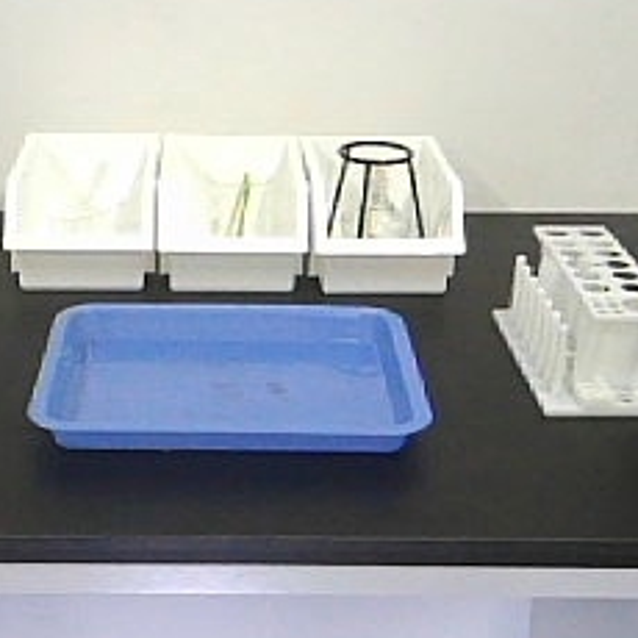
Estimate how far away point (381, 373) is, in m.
1.231
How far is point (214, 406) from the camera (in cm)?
119.5
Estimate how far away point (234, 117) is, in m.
1.607
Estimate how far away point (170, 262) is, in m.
1.424
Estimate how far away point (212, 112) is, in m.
1.607
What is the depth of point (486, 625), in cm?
146.5
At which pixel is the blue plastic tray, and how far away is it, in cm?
(112, 378), 123.9 cm
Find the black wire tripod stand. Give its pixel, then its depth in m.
(370, 153), 1.562 m
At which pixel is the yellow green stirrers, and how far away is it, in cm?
(239, 214), 156.4 cm
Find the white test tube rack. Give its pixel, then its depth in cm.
(578, 325), 117.2 cm
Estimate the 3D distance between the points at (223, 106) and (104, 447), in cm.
64.7
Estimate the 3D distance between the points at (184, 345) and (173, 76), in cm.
44.2
